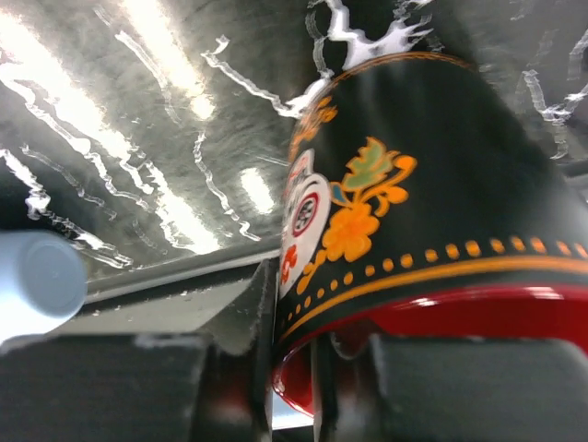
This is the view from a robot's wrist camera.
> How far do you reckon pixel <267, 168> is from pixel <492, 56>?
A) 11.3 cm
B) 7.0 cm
A
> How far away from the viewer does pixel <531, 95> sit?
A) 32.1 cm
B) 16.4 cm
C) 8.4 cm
B
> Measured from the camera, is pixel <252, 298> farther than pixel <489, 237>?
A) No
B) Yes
B
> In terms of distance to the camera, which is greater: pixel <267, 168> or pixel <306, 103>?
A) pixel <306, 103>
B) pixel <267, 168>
B
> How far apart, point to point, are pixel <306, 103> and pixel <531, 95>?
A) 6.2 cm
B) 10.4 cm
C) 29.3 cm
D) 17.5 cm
B
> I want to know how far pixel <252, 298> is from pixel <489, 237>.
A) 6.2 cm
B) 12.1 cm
A
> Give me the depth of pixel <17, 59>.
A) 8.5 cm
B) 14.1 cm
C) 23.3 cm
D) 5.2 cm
B
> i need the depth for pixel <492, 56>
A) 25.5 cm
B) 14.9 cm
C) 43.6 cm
B
